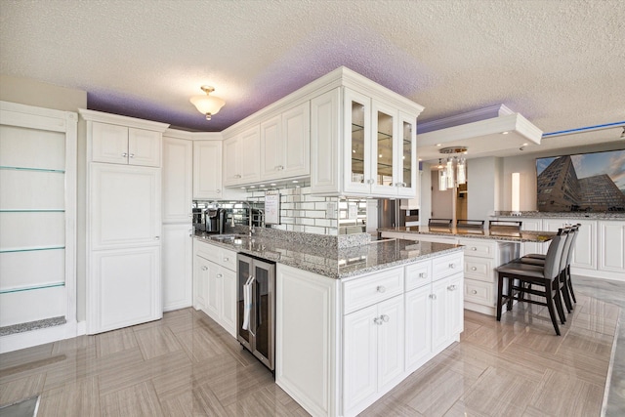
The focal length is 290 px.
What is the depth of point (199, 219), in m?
3.801
